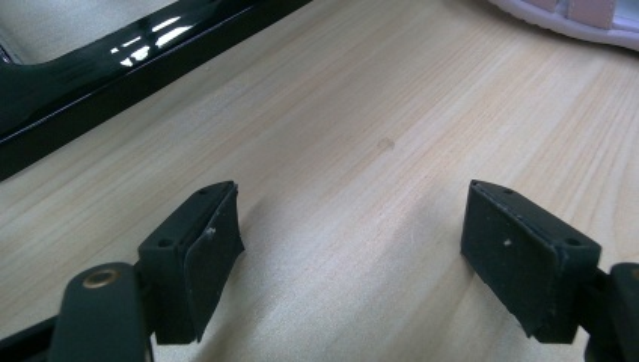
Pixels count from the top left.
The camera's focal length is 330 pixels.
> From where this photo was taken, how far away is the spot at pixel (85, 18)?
15.6 centimetres.
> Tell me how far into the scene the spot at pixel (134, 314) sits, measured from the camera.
5.0 centimetres.
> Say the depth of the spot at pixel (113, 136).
12.4 centimetres.
